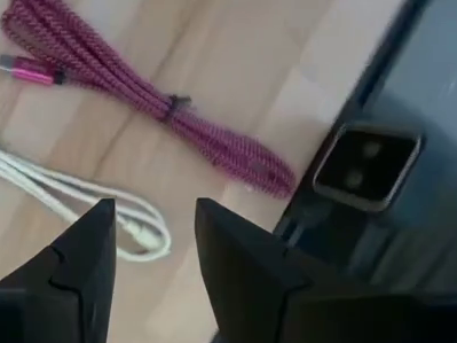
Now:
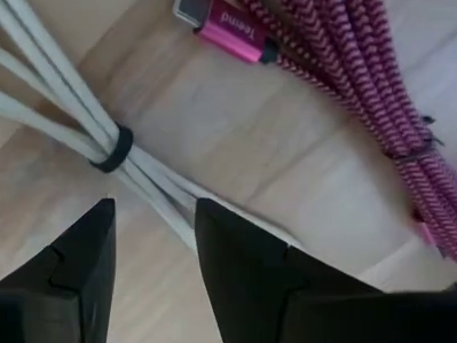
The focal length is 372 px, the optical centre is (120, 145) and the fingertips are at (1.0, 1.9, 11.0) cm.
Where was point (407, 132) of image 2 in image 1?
[156, 103]
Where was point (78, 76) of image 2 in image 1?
out of view
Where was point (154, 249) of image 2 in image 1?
[43, 225]
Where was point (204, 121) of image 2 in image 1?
[43, 127]
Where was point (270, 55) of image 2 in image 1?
[60, 79]
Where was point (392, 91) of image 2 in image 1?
[131, 79]
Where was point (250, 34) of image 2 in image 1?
[44, 70]
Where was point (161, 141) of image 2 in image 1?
[22, 146]
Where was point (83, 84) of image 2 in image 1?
out of view
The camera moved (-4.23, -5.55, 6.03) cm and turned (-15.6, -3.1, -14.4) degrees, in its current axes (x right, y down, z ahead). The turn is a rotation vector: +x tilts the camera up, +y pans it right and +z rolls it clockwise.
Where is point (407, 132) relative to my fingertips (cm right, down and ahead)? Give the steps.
Same point in image 1: (156, 103)
Lens distortion: small
Without the rotation = (156, 103) rotated by (15.6, 3.1, 14.4) degrees = (203, 9)
Disparity in x = 203 - 407 = -204 px
Pixels from centre = 203 - 120 = 83 px
Depth = (focal length * move right - pixels from centre * move ahead) / disparity = (372 * (-4.23) - 83 * 6.03) / (-204) = (-1573.56 - 500.49) / (-204) = -2074.05 / (-204) = 10.2 cm
Right of the camera = (x - centre x) * depth / focal length = (407 - 120) * 10.2 / 372 = 7.9 cm
Down from the camera = (y - centre y) * depth / focal length = (132 - 145) * 10.2 / 372 = -0.4 cm
From the fingertips = (right, down, depth) - fingertips = (7.9, -0.4, 10.2) - (1.0, 1.9, 11.0) = (6.9, -2.3, -0.8) cm
Between the fingers? no
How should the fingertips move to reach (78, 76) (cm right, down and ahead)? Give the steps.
Same point in image 1: out of view, so can't triangulate
Depth by eye ~ 9.0 cm
Right of the camera = (x - centre x) * depth / focal length = (78 - 120) * 9.0 / 372 = -1.0 cm
Down from the camera = (y - centre y) * depth / focal length = (76 - 145) * 9.0 / 372 = -1.7 cm
From the fingertips = (right, down, depth) - fingertips = (-1.0, -1.7, 9.0) - (1.0, 1.9, 11.0) = (-2.0, -3.6, -2.0) cm
Between the fingers? no
